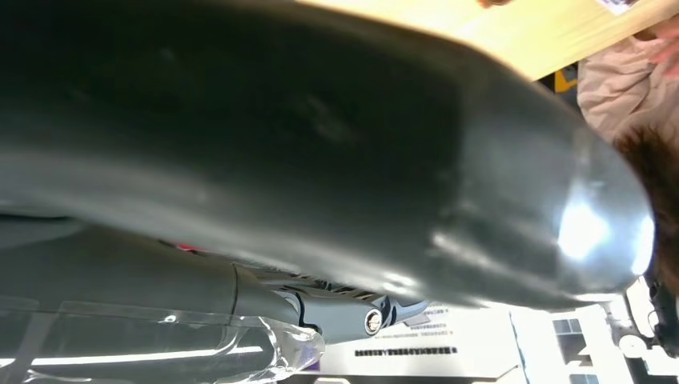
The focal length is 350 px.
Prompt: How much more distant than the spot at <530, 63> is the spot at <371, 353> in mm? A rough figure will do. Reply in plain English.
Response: Along the optical axis, the spot at <371, 353> is offset behind the spot at <530, 63> by 5080mm.

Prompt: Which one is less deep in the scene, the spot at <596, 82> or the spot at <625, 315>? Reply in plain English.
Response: In this photo, of the spot at <596, 82> and the spot at <625, 315>, the one closer to the camera is the spot at <596, 82>.

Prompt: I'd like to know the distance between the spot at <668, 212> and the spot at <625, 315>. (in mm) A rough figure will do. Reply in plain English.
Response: As the crow flies, the spot at <668, 212> to the spot at <625, 315> is 1073mm.

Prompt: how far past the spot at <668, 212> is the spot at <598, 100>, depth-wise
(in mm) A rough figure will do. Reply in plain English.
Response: The extra depth of the spot at <598, 100> over the spot at <668, 212> is 99mm.

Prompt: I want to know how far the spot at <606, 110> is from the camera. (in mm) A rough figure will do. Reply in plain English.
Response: The range from the camera to the spot at <606, 110> is 700mm.

